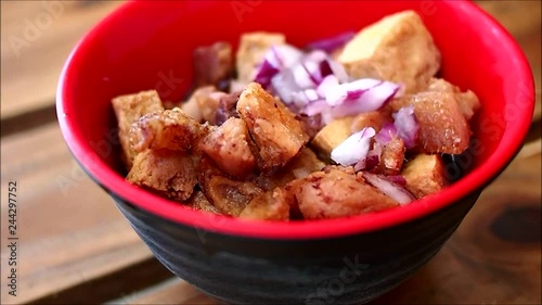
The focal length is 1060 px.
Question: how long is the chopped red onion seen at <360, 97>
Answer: 1.9 cm

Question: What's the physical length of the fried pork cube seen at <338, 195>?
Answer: 2.4 cm

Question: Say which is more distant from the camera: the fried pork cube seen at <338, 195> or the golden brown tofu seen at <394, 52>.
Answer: the golden brown tofu

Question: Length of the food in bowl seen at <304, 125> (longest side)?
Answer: 9.2 cm

